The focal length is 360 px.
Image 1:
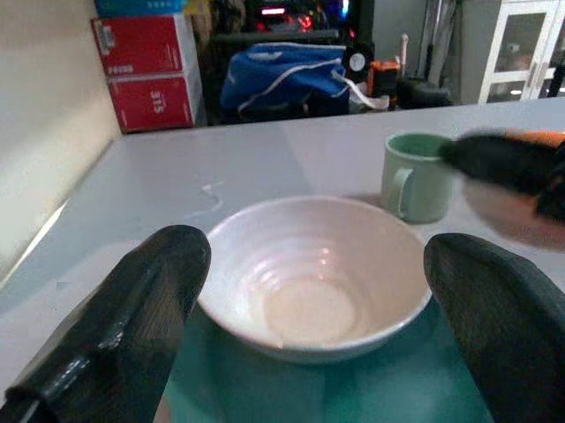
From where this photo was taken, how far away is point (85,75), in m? 0.593 m.
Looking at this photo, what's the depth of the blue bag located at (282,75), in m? 0.770 m.
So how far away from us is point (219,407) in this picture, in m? 0.206 m.
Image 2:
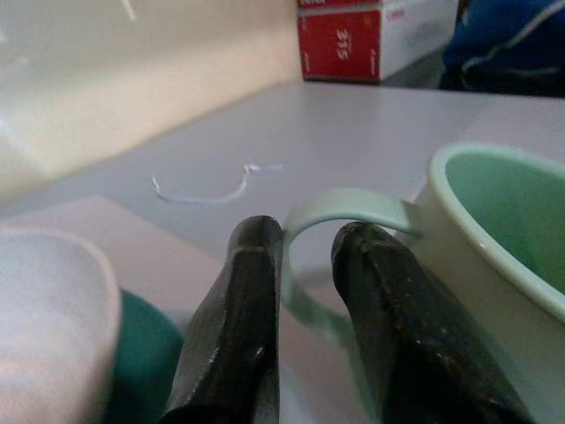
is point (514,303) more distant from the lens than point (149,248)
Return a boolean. False
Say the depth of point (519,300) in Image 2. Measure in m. 0.074 m.
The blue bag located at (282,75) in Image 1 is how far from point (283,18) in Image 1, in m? 0.463 m.
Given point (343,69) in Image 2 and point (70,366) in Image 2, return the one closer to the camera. Point (70,366) in Image 2.
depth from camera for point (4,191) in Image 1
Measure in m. 0.358 m.
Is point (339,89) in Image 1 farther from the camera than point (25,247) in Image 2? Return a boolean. True
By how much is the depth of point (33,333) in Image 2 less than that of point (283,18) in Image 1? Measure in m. 0.970 m.
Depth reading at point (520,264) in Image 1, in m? 0.072 m.
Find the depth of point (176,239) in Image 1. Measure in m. 0.085 m.
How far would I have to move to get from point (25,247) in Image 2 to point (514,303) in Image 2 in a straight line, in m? 0.163 m.
